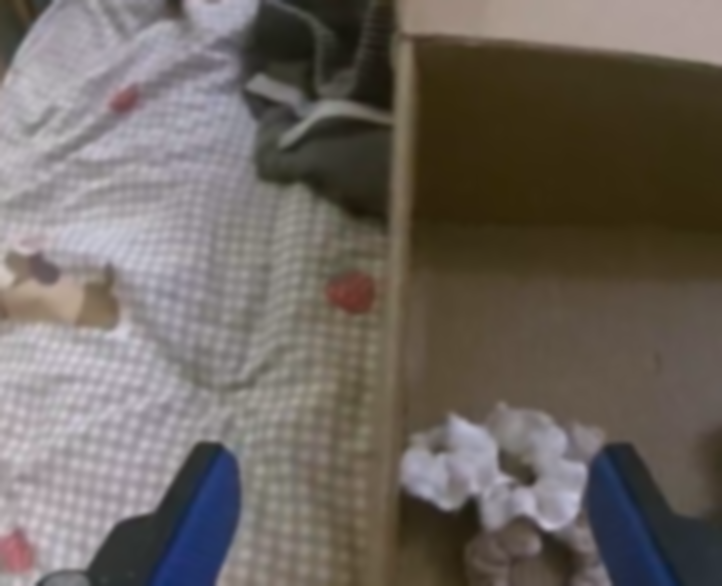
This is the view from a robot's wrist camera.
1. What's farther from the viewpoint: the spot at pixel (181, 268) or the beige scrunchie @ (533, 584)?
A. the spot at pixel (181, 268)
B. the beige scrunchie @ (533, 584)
A
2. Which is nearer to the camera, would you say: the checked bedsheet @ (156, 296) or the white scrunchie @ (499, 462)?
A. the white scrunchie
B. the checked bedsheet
A
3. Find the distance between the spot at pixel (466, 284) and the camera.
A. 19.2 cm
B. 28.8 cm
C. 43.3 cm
B
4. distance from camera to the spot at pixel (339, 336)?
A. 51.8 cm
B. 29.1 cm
B
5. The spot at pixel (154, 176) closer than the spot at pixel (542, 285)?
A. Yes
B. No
B
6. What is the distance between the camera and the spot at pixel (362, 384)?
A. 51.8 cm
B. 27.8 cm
B
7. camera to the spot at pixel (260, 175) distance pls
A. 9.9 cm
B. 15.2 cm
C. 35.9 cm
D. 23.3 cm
C
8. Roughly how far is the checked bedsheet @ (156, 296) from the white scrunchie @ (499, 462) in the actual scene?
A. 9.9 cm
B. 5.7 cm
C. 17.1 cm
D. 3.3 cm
C
